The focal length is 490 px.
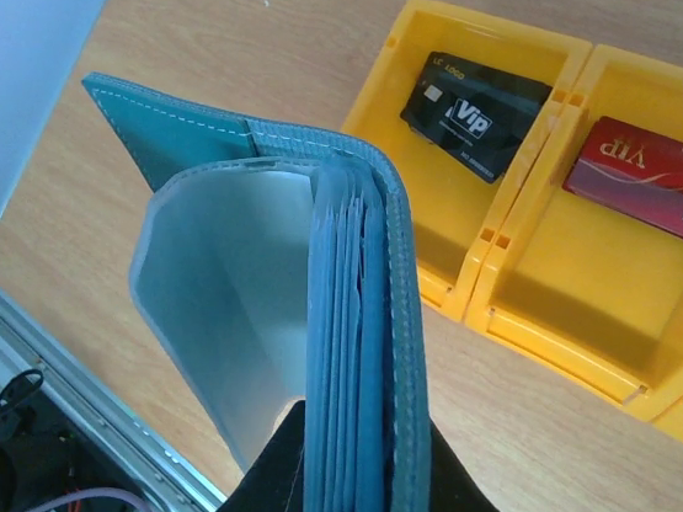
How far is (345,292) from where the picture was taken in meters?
0.076

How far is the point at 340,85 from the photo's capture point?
40.9 centimetres

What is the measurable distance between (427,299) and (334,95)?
0.197m

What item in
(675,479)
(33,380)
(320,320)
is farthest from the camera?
(33,380)

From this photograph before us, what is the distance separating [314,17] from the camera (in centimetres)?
42.7

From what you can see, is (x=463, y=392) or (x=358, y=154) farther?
(x=463, y=392)

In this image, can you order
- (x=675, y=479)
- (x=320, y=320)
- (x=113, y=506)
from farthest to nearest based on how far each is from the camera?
(x=113, y=506) > (x=675, y=479) > (x=320, y=320)

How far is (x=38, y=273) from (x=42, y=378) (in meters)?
0.110

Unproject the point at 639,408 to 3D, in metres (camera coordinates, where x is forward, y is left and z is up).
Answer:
(0.268, -0.169, -0.086)

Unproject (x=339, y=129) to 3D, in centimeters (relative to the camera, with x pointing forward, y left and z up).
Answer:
(40.4, 0.2, 10.5)

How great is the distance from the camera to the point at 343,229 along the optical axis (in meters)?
0.081

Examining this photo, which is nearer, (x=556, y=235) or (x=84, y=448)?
(x=556, y=235)

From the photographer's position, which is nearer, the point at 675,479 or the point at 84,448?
the point at 675,479

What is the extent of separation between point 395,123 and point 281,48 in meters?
0.155

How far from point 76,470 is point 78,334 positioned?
0.127 meters

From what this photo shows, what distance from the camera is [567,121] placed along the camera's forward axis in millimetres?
264

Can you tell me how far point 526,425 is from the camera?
325mm

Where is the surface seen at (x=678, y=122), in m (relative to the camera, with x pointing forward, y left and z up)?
(0.278, -0.200, 0.079)

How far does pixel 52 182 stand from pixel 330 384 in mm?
562

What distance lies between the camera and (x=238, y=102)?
1.465 feet

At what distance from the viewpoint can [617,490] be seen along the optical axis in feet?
0.984

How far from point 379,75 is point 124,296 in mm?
322

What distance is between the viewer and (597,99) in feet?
0.945
